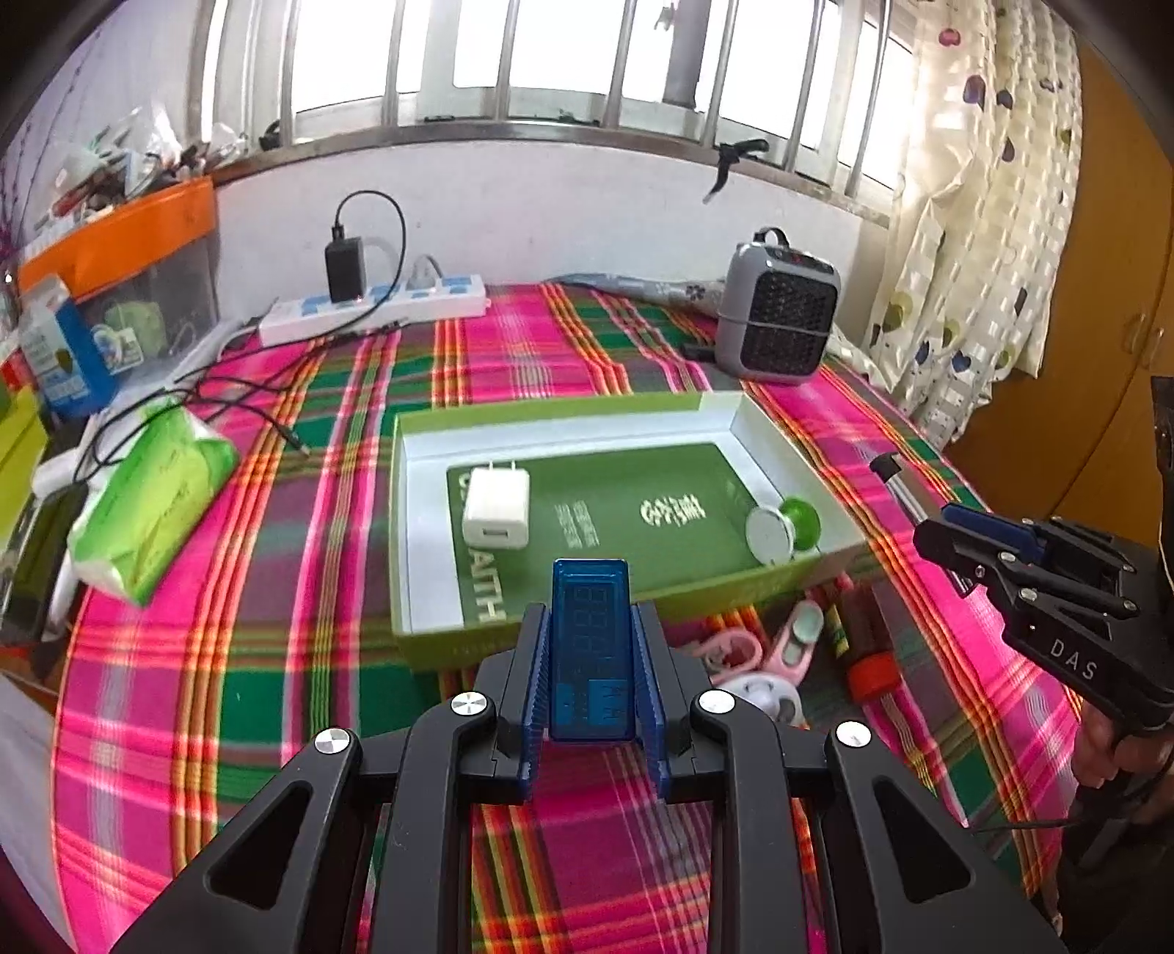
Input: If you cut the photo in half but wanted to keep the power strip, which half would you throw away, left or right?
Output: right
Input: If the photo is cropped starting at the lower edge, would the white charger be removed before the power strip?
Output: yes
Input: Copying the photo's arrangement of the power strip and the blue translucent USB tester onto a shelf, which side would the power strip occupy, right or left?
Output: left
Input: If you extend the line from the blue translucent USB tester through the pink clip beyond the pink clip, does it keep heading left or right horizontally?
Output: right
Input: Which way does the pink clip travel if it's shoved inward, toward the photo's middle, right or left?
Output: left
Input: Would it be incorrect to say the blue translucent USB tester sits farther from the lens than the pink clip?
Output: yes
